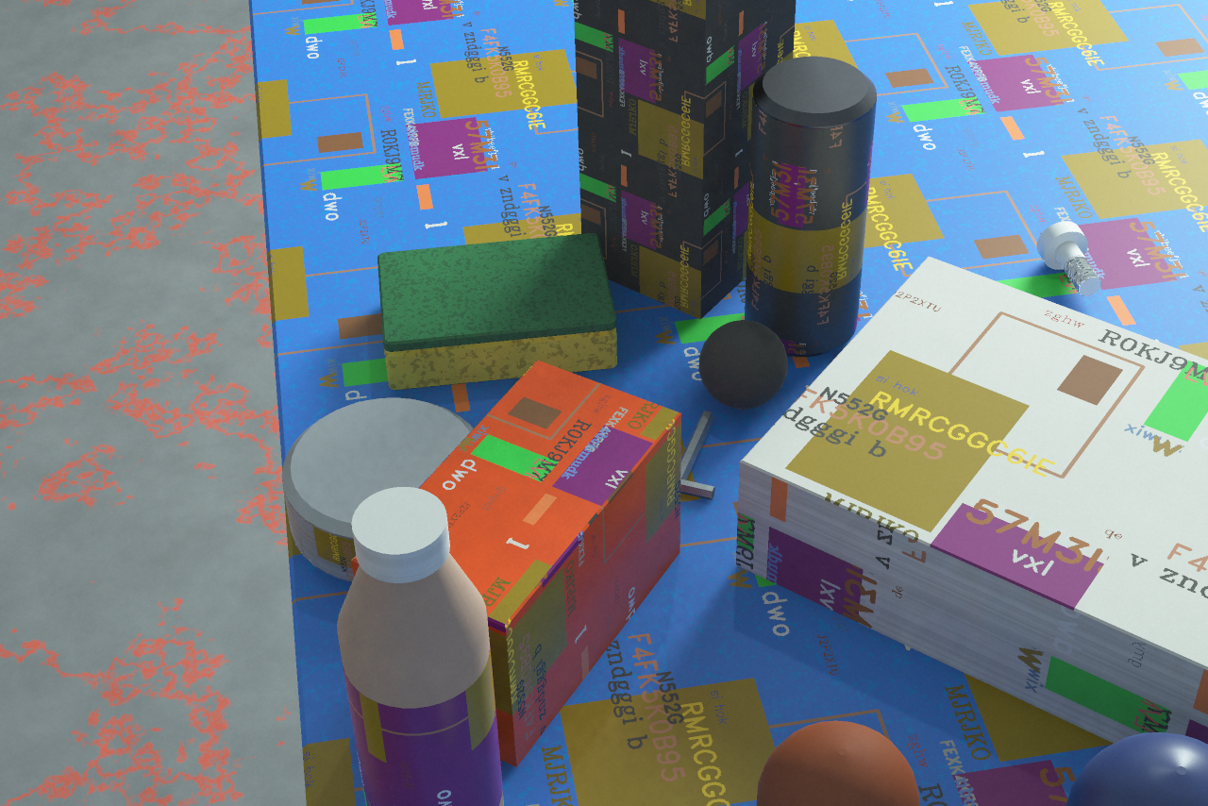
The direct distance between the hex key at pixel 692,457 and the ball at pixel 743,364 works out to forty-six millimetres.
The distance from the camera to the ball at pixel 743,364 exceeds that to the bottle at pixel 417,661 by two hundred twenty-seven millimetres.
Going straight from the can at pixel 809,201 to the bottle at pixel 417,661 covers three hundred thirteen millimetres.
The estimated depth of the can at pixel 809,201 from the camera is eight hundred thirty-seven millimetres.
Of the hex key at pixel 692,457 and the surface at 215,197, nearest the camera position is the hex key at pixel 692,457.
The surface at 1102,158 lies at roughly one thousand sixteen millimetres from the camera.
